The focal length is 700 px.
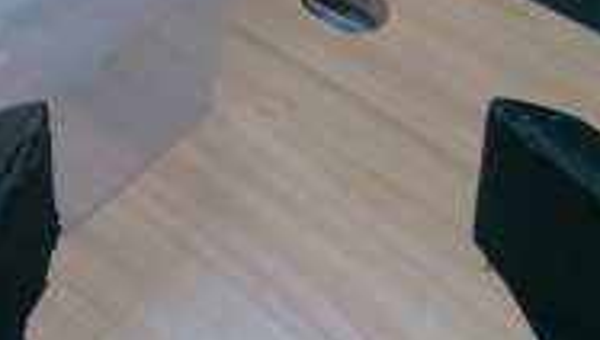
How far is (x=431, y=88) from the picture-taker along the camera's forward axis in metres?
0.357

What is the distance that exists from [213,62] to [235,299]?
0.097 meters

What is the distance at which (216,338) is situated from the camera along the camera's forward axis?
253mm

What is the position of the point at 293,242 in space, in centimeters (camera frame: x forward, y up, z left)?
(28.5, -2.8, 0.4)

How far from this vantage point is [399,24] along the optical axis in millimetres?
383

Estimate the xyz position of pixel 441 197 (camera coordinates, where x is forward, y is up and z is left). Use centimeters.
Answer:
(31.6, -1.1, -6.0)

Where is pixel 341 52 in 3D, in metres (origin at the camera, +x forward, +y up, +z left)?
(0.359, 0.060, -0.021)

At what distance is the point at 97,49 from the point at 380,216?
147 millimetres

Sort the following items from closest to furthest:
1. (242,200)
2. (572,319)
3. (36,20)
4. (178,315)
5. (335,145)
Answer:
1. (572,319)
2. (36,20)
3. (178,315)
4. (242,200)
5. (335,145)

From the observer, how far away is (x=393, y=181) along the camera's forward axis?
31.5 centimetres

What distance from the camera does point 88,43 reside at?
0.646 ft

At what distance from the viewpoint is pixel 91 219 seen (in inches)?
10.60

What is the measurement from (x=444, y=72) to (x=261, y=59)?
0.095 metres

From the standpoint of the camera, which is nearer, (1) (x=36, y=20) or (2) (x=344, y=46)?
(1) (x=36, y=20)

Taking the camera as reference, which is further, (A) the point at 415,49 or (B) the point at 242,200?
(A) the point at 415,49

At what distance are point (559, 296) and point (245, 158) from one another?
0.226m

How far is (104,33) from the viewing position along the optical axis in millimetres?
201

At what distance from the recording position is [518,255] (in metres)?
0.094

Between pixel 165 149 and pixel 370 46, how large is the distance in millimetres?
130

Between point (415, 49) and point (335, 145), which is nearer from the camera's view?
point (335, 145)

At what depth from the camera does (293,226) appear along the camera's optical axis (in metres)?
0.289

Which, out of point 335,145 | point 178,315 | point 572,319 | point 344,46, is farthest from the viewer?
point 344,46

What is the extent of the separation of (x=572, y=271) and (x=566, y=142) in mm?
15
